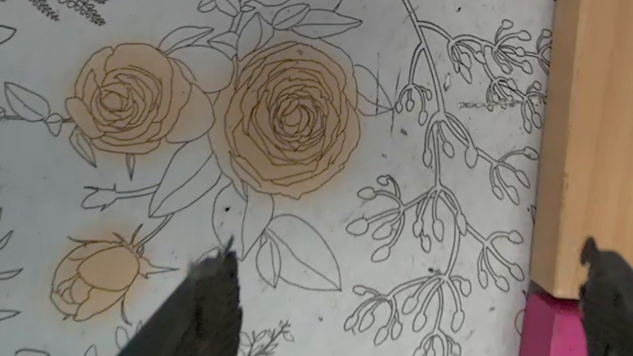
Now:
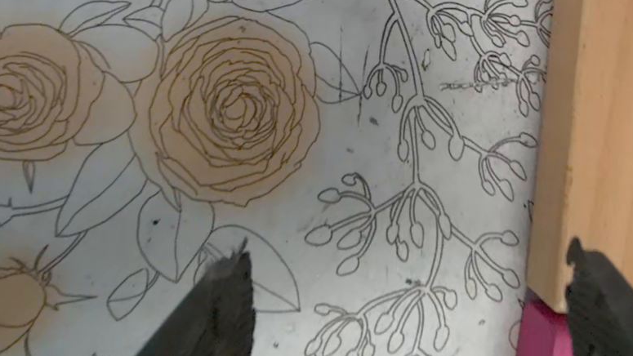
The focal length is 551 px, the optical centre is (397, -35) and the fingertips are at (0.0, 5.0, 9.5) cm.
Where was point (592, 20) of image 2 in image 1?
[584, 52]
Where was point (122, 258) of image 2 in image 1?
[199, 238]
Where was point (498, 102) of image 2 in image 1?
[506, 120]
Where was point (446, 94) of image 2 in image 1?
[463, 111]
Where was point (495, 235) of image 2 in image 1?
[503, 234]
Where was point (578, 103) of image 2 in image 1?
[572, 122]
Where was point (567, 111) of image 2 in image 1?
[563, 128]
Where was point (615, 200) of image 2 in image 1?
[604, 206]
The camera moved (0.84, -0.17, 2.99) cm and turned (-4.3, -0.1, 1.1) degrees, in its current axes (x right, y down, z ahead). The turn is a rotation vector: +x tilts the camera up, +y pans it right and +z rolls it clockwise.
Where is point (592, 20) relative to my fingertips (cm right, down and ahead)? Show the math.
Match in image 1: (584, 52)
Lens distortion: small, but non-square pixels can throw off triangulation
Estimated depth ≈ 13.2 cm
Right of the camera = (x - centre x) * depth / focal length = (592 - 397) * 13.2 / 551 = 4.7 cm
Down from the camera = (y - centre y) * depth / focal length = (20 - (-35)) * 13.2 / 551 = 1.3 cm
Offset = (right, down, depth) - fingertips = (4.7, 1.3, 13.2) - (0.0, 5.0, 9.5) = (4.7, -3.7, 3.7) cm
If I closed now, would that point be between the fingertips? no
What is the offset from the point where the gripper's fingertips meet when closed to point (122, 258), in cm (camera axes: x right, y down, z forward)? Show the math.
Match in image 1: (199, 238)
Lens distortion: small
Without the rotation = (199, 238) rotated by (4.3, 0.1, -1.1) degrees = (211, 192)
Parallax in x = 211 - 122 = 89 px
Pixels from centre = 211 - 397 = -186 px
Depth = (focal length * move right - pixels from centre * move ahead) / parallax = (551 * 0.84 - (-186) * 2.99) / 89 = (462.84 - (-556.14)) / 89 = 1018.98 / 89 = 11.4 cm
Right of the camera ≈ -5.7 cm
Down from the camera ≈ 5.7 cm
Offset = (right, down, depth) - fingertips = (-5.7, 5.7, 11.4) - (0.0, 5.0, 9.5) = (-5.7, 0.7, 1.9) cm
If I closed now, would that point be between the fingertips? no
